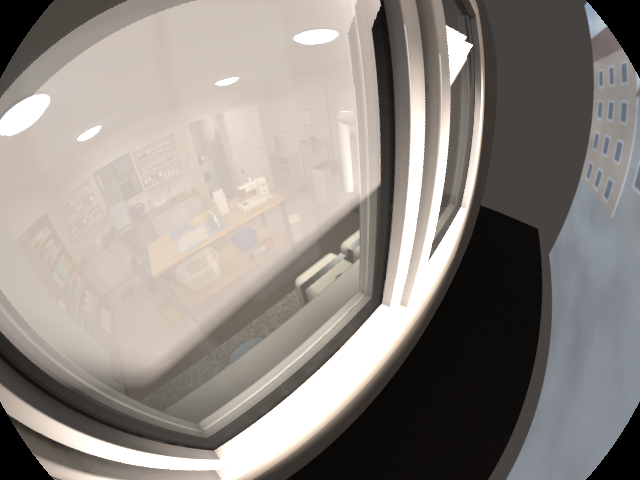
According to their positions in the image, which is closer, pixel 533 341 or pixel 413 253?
pixel 413 253

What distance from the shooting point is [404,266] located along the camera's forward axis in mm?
334

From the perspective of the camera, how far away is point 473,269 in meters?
2.284

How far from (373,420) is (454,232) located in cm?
156.5

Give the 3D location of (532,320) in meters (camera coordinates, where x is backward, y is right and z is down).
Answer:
(-1.483, 2.430, 0.920)

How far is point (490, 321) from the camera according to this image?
1677mm

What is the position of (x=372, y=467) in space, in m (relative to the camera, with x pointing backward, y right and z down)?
(-0.908, 0.383, 1.659)

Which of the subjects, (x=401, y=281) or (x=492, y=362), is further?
(x=492, y=362)

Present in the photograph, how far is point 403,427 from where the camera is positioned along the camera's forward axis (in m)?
1.134

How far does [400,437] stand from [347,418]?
0.948 metres

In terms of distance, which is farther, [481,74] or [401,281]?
[481,74]

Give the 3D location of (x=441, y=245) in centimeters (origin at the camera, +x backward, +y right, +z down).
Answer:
(-56.0, 35.3, 1.6)

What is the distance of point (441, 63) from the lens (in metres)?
0.158

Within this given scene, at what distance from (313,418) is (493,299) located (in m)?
2.597

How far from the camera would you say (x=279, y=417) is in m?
0.237

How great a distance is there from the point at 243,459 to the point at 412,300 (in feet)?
1.471

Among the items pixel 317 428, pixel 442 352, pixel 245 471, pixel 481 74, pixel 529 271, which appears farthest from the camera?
pixel 529 271

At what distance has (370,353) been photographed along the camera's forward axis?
13.97 inches

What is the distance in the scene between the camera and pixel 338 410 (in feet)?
1.365

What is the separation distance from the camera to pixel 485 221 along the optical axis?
303.4 centimetres

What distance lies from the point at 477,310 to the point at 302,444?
2299 mm

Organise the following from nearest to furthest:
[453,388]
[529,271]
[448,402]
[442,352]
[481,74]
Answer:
[481,74] → [448,402] → [453,388] → [442,352] → [529,271]

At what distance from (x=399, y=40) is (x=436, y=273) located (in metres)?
0.592
